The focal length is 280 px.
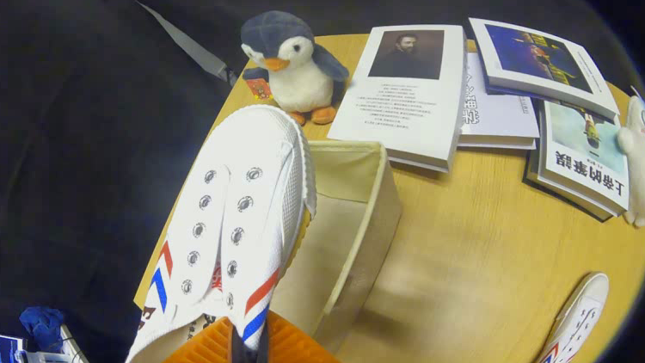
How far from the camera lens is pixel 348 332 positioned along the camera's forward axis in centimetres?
32.1

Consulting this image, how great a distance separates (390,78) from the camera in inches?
15.09

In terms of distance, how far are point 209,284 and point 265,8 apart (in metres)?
0.794

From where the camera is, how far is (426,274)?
326 millimetres

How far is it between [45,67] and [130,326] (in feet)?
4.031

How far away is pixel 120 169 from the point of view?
2.599ft

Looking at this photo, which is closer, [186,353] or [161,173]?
[186,353]

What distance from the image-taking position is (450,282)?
0.310 metres

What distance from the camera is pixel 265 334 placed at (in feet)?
0.335

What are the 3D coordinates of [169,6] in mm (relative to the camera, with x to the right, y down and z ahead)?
(-446, -698, 670)

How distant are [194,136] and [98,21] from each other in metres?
0.649

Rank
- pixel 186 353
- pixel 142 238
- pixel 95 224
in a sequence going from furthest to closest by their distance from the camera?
pixel 142 238, pixel 95 224, pixel 186 353

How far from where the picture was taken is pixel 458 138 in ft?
1.118

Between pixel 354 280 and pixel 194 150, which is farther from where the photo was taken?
pixel 194 150

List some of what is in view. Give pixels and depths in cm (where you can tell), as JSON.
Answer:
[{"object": "plush penguin", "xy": [295, 64], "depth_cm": 37.5}, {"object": "white plush toy", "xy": [640, 157]}, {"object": "white canvas shoe", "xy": [229, 226], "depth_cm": 12.7}, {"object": "wooden table", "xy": [465, 286], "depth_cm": 29.9}, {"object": "open cream fabric storage box", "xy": [362, 243], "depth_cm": 21.0}]

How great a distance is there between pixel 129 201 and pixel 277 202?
97.4 centimetres

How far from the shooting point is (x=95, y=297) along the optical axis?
2.361 feet

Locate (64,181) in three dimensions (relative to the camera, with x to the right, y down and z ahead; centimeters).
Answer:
(-80.2, -2.2, 62.1)
